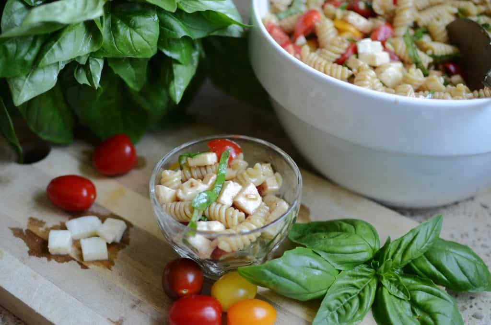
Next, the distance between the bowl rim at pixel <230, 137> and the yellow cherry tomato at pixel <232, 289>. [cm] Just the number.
10.8
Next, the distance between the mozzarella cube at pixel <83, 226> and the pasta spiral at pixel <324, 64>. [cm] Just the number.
18.0
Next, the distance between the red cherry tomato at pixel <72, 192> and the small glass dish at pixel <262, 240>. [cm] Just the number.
13.0
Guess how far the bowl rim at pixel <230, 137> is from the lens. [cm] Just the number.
54.1
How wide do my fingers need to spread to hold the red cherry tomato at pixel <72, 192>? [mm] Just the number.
23
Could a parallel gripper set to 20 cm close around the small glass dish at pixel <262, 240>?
Yes.
